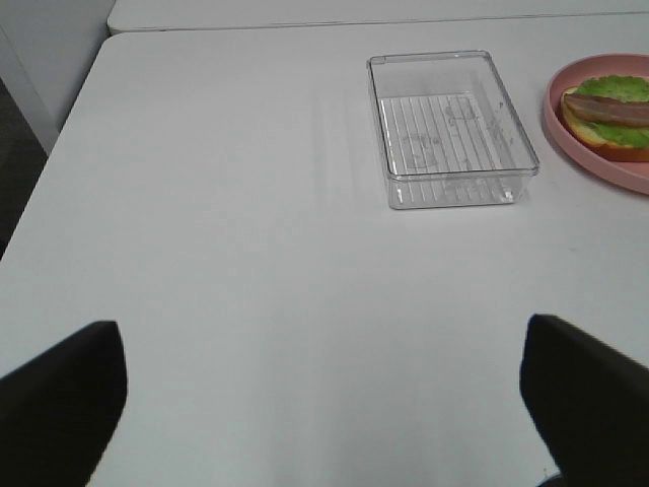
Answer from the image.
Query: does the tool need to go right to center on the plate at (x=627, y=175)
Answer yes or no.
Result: Yes.
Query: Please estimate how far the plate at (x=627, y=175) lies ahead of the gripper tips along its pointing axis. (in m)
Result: Estimated 0.339 m.
